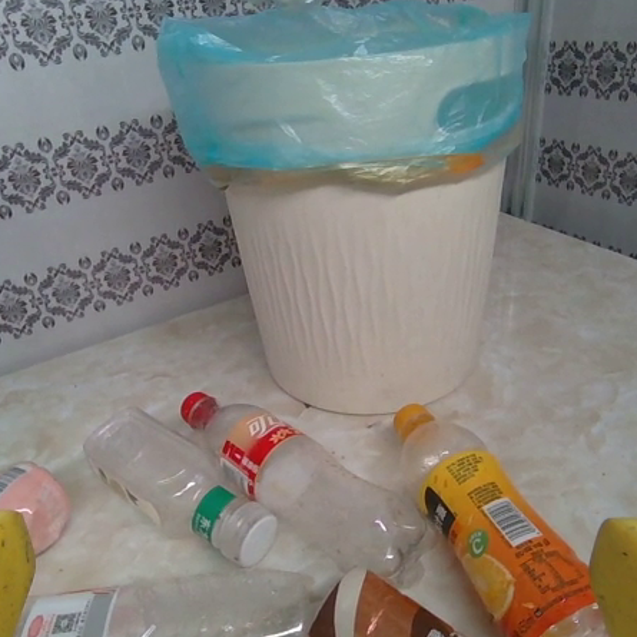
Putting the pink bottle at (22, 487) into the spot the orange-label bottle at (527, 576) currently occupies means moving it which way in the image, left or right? right
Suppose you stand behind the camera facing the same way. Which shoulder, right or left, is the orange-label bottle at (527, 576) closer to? right
